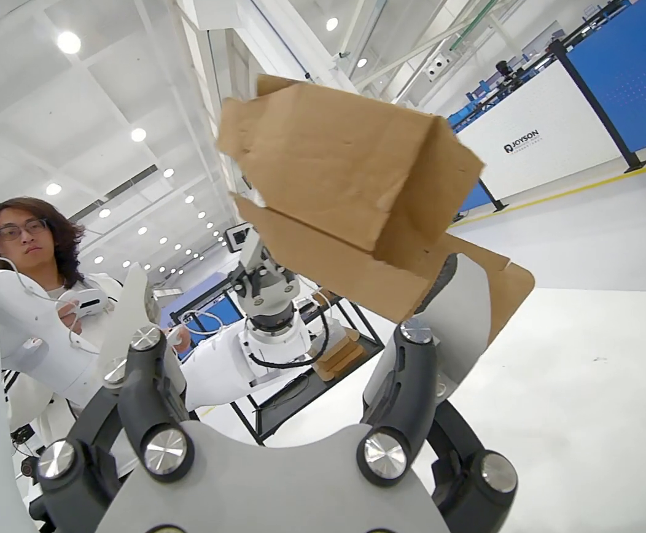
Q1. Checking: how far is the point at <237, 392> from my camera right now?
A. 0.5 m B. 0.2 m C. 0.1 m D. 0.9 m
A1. A. 0.5 m

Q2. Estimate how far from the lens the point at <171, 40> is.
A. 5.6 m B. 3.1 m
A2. B. 3.1 m

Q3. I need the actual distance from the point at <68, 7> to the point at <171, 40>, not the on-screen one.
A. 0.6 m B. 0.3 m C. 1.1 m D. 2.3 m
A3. C. 1.1 m

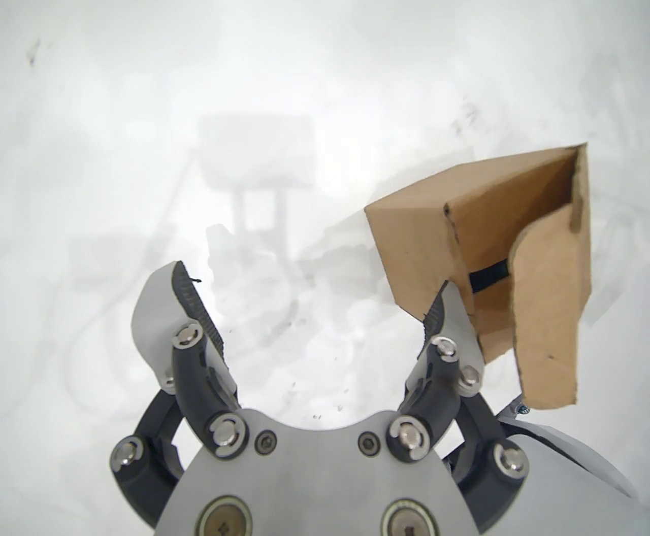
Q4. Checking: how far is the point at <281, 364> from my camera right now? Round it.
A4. 0.2 m

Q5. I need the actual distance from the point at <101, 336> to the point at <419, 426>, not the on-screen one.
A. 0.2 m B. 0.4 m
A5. A. 0.2 m

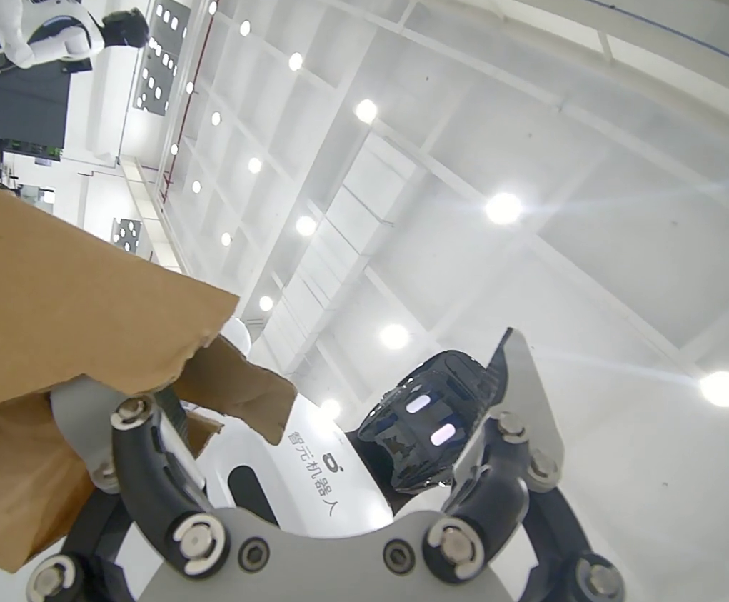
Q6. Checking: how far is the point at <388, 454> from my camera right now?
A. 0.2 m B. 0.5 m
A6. B. 0.5 m

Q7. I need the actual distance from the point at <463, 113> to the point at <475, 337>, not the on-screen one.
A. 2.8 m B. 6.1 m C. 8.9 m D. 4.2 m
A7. A. 2.8 m

